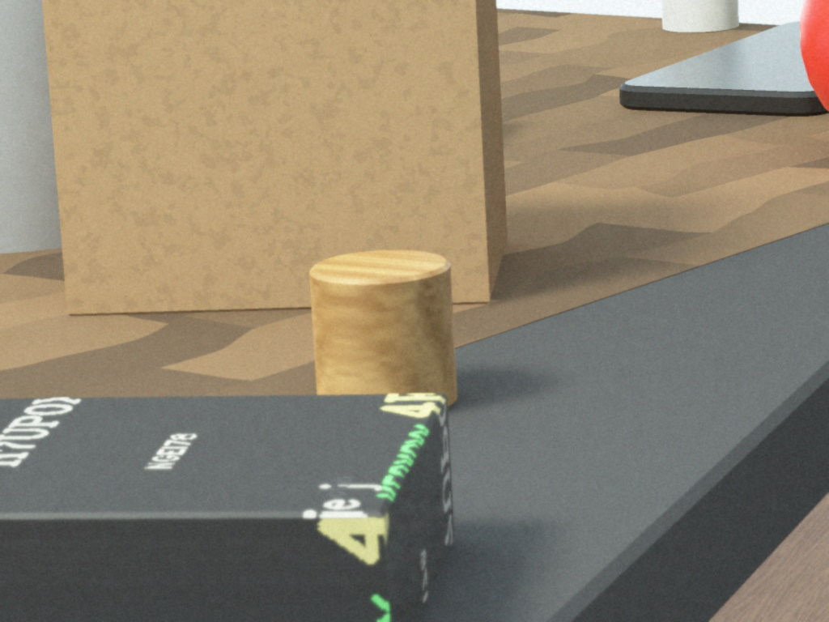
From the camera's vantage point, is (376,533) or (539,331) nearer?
(376,533)

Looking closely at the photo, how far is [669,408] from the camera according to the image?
624 millimetres

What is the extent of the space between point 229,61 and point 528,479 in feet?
0.587

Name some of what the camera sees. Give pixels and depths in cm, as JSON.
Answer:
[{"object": "cylinder", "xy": [384, 324], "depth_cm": 61.9}]

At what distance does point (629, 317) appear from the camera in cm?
70.4

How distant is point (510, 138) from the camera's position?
949 mm

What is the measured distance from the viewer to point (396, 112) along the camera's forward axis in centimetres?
71.5

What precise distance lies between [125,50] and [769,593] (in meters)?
1.908

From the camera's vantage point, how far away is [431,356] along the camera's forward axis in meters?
0.625

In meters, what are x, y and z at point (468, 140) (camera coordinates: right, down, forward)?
(0.013, -0.041, 0.715)

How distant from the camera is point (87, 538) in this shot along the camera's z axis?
47.5 centimetres

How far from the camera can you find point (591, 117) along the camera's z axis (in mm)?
981

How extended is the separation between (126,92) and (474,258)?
0.094m

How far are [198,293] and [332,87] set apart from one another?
0.062m

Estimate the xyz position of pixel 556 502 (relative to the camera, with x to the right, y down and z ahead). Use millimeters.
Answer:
(27, 36, 562)

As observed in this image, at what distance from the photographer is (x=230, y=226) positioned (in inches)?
28.56

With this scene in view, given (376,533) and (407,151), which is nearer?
(376,533)

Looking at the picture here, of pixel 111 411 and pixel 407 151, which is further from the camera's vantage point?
pixel 407 151
